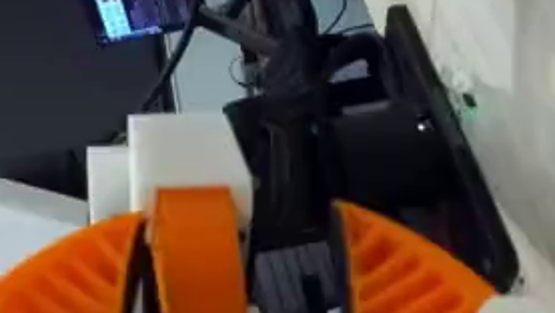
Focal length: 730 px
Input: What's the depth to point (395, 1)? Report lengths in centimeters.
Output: The camera is 51.6 centimeters from point (395, 1).
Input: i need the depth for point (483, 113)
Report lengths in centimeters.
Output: That's 39.0 centimeters.
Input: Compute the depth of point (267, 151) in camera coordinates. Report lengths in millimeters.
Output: I'd say 432 millimeters.
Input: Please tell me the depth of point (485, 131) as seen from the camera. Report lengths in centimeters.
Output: It's about 39.1 centimeters away.
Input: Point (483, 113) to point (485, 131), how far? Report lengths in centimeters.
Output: Approximately 0.9 centimeters.
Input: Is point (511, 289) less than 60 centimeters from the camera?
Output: yes
